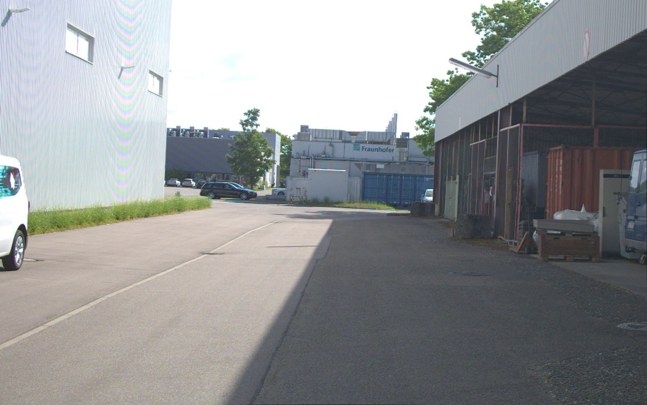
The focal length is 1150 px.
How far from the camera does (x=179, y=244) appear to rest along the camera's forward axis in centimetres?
2770

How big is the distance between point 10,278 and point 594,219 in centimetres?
1492

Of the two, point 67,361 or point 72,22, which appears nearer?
point 67,361

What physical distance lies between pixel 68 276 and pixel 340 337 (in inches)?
288

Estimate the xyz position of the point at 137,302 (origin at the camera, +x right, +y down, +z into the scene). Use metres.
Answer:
(-2.34, 1.31, 14.67)

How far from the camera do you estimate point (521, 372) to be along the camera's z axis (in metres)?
9.59

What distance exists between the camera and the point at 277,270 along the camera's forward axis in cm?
2050

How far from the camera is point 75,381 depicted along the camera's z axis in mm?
8972

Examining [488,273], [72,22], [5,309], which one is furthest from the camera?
[72,22]

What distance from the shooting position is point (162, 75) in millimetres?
57388

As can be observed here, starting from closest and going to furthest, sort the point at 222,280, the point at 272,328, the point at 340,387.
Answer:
the point at 340,387 → the point at 272,328 → the point at 222,280

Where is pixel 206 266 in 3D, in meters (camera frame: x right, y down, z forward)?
(-2.15, 1.26, 21.63)

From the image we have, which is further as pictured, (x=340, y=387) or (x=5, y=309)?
(x=5, y=309)

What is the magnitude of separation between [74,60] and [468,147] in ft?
61.9

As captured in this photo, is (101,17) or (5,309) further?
(101,17)

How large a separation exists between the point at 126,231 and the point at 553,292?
1691 centimetres

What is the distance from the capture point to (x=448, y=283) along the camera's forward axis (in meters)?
18.4

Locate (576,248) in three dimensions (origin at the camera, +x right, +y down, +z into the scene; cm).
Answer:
(532, 104, 2410)

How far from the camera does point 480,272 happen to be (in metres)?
20.7

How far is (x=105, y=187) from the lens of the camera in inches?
1778

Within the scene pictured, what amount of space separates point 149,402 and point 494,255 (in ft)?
62.1

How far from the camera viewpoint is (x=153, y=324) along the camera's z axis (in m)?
12.5

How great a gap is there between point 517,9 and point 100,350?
61.9 m
